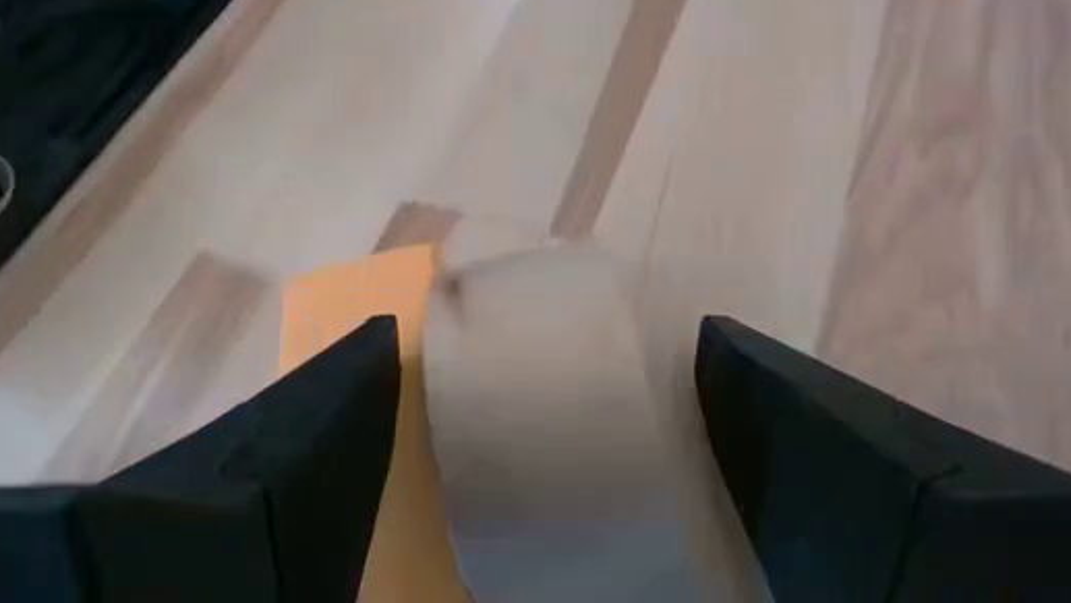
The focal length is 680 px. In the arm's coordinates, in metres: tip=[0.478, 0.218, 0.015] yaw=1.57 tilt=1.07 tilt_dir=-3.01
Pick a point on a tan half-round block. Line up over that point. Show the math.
Tan half-round block: pixel (545, 384)
Going straight down, the gripper lands at: (550, 349)
Offset right in the picture ≈ 0.000 m
Offset up in the picture ≈ -0.010 m
Picture right, in the arm's axes = (cos(yaw), sin(yaw)) = (cos(1.57), sin(1.57)) = (0.001, 1.000)
Picture up, in the arm's axes = (-sin(yaw), cos(yaw)) = (-1.000, 0.001)
Move = offset right × picture right + offset up × picture up = 0.000 × (0.001, 1.000) + (-0.010) × (-1.000, 0.001) = (0.010, 0.000) m
Target = tip + move = (0.478, 0.218) + (0.010, 0.000) = (0.488, 0.218) m
Distance to move = √(0.010² + 0.000²) = 0.010 m
Lined up already (within 0.02 m)? 0.010 < 0.02, so yes
